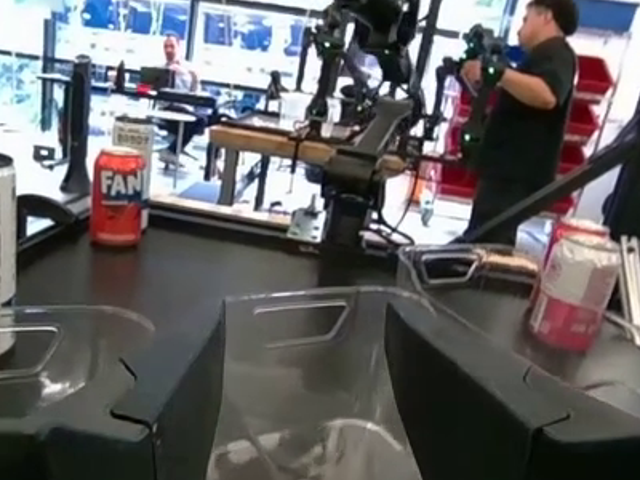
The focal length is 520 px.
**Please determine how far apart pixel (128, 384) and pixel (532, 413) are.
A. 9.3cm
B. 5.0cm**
B.

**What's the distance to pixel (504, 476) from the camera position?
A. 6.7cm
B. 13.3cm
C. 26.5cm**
A.

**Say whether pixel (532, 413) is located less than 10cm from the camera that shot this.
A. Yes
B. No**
A.

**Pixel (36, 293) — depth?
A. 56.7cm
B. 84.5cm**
A.

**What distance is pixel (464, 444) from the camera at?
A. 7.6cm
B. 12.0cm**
A.

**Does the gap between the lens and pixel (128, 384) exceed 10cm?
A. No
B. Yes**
A.

